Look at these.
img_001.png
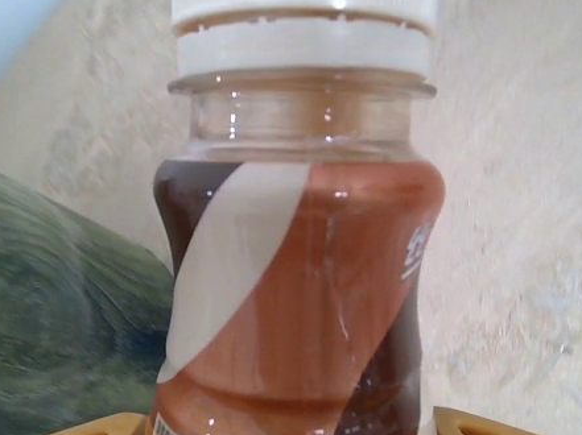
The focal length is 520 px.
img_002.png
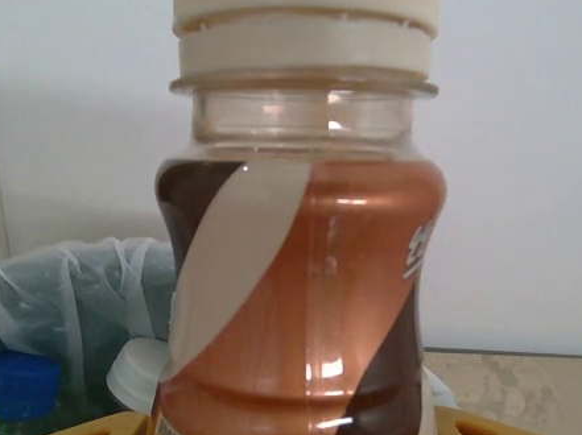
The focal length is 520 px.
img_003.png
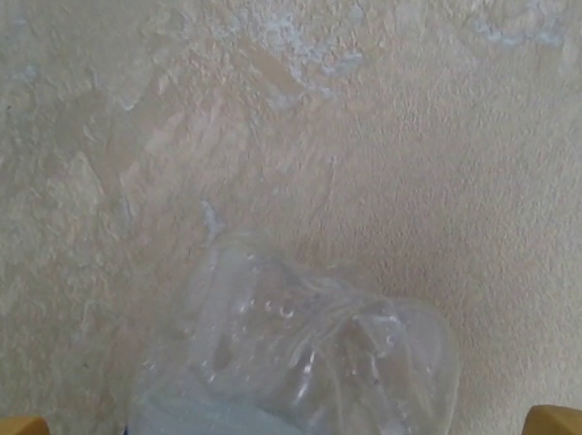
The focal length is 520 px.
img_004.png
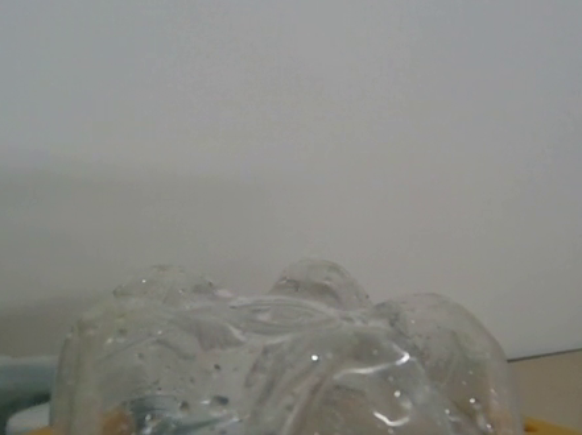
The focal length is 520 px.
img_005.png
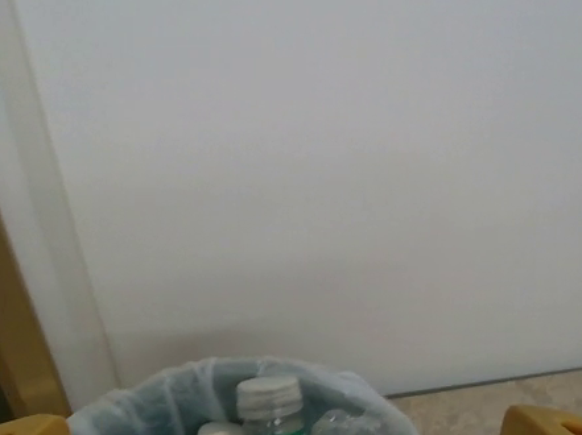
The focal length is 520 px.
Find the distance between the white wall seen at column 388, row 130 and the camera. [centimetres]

48.6 cm

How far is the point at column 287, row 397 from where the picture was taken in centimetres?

31.8 cm

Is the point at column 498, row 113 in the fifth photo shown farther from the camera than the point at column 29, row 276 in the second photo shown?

yes

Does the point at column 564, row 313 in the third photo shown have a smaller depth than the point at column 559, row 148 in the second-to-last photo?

yes

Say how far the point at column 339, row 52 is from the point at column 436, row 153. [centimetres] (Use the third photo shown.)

3.7 cm

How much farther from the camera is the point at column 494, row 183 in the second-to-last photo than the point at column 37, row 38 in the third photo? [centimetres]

32.0 cm

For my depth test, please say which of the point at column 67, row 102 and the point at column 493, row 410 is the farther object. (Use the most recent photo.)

the point at column 493, row 410

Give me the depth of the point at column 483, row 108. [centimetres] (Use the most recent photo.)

49.0 cm

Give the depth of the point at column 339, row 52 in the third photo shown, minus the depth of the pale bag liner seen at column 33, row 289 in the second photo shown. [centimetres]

-5.8 cm

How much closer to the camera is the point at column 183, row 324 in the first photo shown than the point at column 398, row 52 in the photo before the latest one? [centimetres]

30.6 cm

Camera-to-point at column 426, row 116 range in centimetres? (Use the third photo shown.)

13.2 cm

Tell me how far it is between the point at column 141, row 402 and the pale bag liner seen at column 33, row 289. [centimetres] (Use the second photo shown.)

6.2 cm

